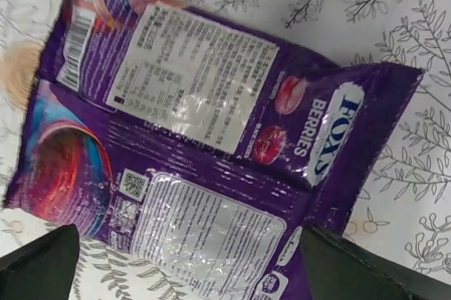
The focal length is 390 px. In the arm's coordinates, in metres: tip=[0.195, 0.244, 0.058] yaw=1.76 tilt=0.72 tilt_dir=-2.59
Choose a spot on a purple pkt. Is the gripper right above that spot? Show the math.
Purple pkt: pixel (244, 95)
Going straight down, the gripper lands at: (207, 216)
Offset right in the picture ≈ 0.015 m
Offset up in the picture ≈ 0.052 m
Picture right, in the arm's axes = (cos(yaw), sin(yaw)) = (cos(1.76), sin(1.76)) = (-0.188, 0.982)
Picture up, in the arm's axes = (-sin(yaw), cos(yaw)) = (-0.982, -0.188)
Move = offset right × picture right + offset up × picture up = 0.015 × (-0.188, 0.982) + 0.052 × (-0.982, -0.188) = (-0.054, 0.005) m
Target = tip + move = (0.195, 0.244) + (-0.054, 0.005) = (0.141, 0.249) m
Distance to move = √((-0.054)² + 0.005²) = 0.054 m
Lined up (within 0.02 m)? 0.054 ≥ 0.02, so no
